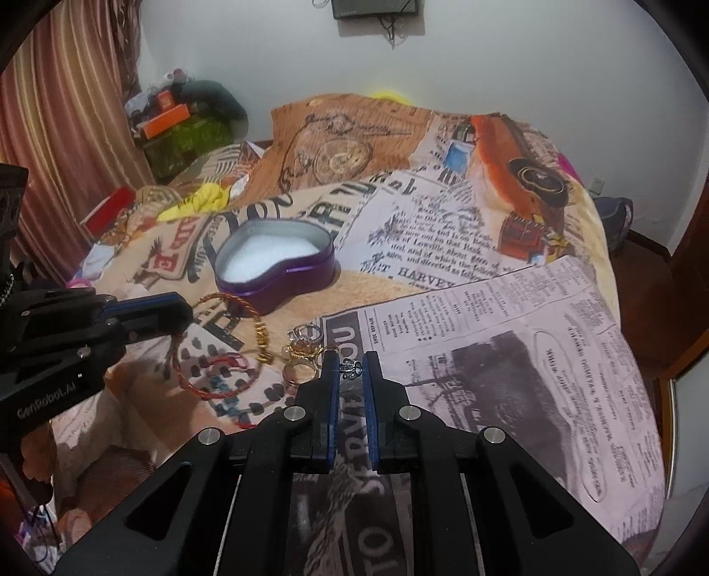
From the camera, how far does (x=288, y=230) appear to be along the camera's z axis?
0.812 feet

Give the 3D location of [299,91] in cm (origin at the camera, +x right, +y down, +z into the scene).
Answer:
(-25.5, -111.3, 119.3)

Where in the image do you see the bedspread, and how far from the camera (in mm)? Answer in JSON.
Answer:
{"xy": [488, 275], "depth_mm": 215}

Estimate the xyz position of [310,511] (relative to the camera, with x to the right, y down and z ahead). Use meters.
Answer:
(-0.016, 0.098, 0.093)

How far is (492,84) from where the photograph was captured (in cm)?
85.5

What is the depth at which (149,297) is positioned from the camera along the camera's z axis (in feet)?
0.41

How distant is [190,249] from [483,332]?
323mm

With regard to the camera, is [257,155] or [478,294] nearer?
[478,294]

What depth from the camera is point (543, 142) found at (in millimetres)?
466

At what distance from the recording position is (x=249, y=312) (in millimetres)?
201

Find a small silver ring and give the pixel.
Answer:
(351, 368)

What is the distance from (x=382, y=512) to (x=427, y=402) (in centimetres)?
6.9

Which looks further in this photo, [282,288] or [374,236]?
[374,236]

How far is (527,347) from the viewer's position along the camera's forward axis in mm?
159

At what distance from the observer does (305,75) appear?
1.11 meters

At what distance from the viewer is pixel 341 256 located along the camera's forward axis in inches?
9.98

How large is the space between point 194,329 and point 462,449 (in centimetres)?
20.2

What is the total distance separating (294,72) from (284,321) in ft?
5.02

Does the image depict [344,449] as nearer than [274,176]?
Yes
